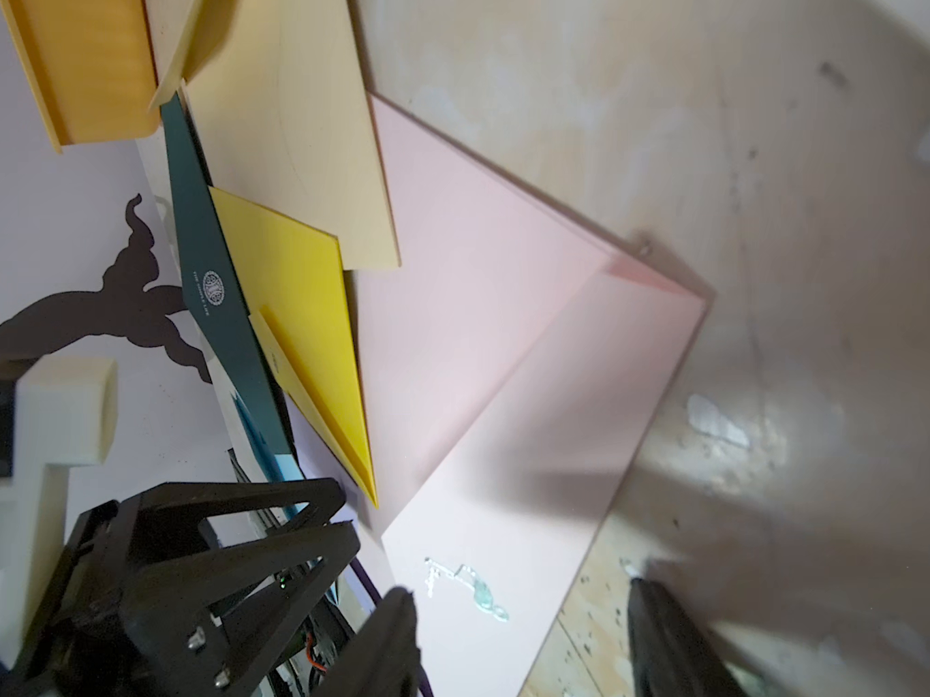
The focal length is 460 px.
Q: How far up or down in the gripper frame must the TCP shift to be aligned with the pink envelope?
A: In the eye-in-hand camera, the up/down gap between the gripper's aim and the pink envelope is 44 millimetres up.
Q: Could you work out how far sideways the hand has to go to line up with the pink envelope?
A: The left/right displacement of the pink envelope relative to the tool tip is 1 millimetre to the left.
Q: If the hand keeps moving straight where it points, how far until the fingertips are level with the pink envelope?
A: Moving straight along its axis, the tool tip reaches the level of the pink envelope after 31 millimetres.
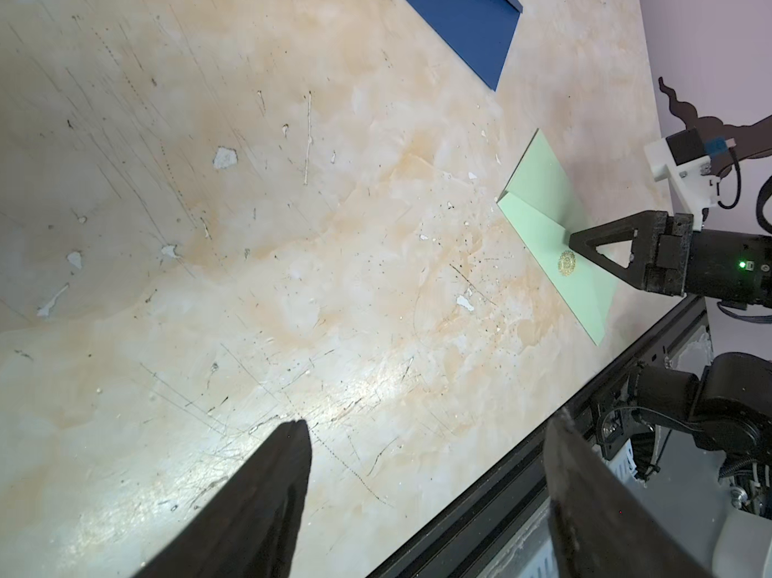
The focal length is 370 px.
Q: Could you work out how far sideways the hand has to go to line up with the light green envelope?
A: The left/right displacement of the light green envelope relative to the tool tip is 132 millimetres to the right.
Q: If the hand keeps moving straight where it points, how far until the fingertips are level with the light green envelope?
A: Moving straight along its axis, the tool tip reaches the level of the light green envelope after 304 millimetres.
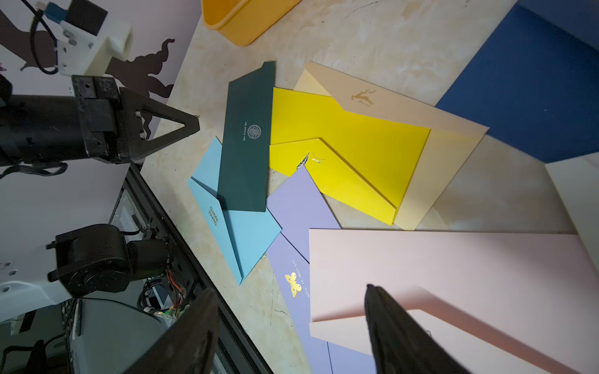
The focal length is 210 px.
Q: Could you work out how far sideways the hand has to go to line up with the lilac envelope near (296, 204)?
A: The left/right displacement of the lilac envelope near (296, 204) relative to the tool tip is 4 millimetres to the right.
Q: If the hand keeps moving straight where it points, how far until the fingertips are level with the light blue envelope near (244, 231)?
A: Moving straight along its axis, the tool tip reaches the level of the light blue envelope near (244, 231) after 189 millimetres.
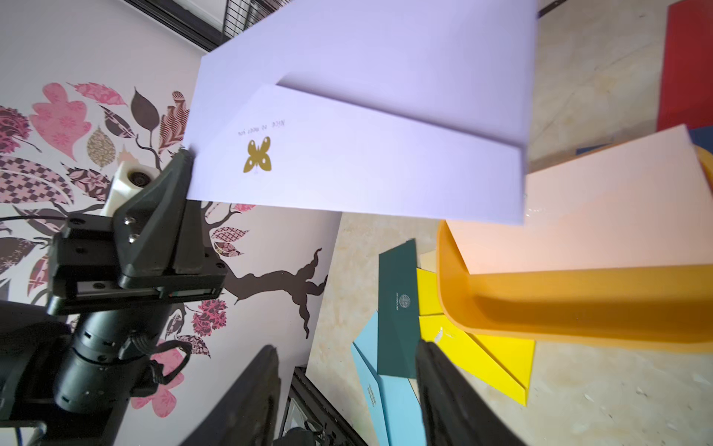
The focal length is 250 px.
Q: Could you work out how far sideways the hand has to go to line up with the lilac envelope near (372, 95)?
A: The left/right displacement of the lilac envelope near (372, 95) relative to the tool tip is 8 millimetres to the right.
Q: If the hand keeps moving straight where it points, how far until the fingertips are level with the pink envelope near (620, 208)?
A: Moving straight along its axis, the tool tip reaches the level of the pink envelope near (620, 208) after 142 millimetres.
